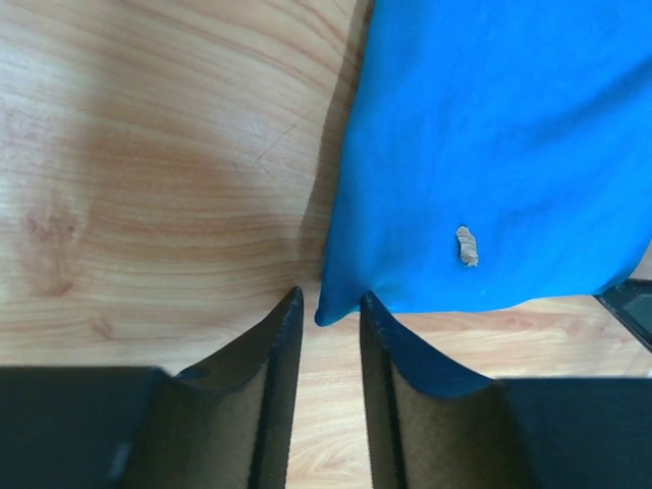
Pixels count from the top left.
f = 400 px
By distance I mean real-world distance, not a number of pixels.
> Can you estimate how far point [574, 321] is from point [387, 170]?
about 22.8 cm
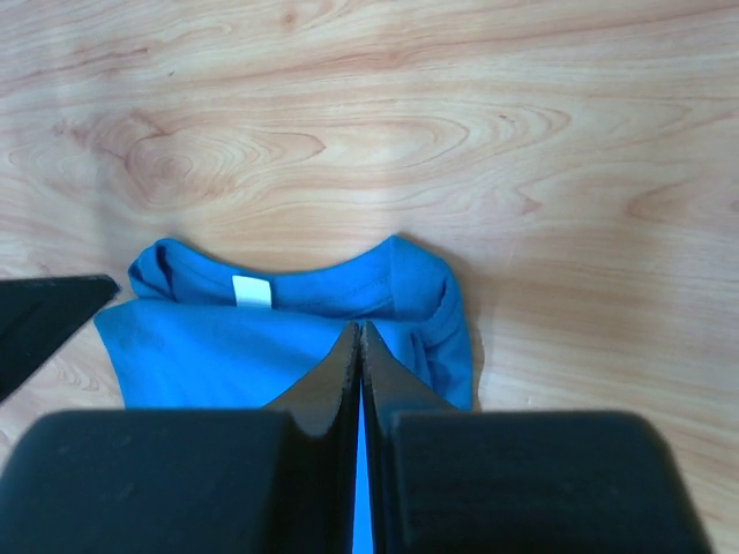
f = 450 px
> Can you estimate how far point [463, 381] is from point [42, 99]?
about 33.9 cm
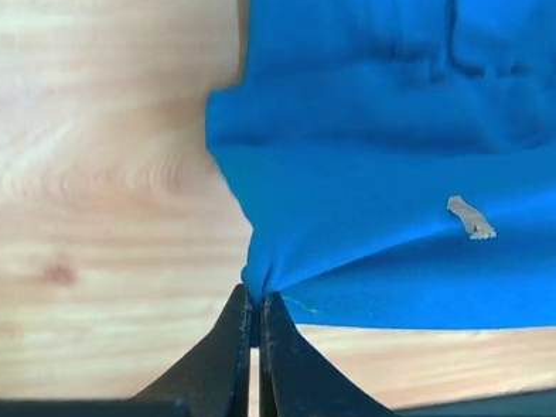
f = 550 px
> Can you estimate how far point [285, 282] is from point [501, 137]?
about 19.7 cm
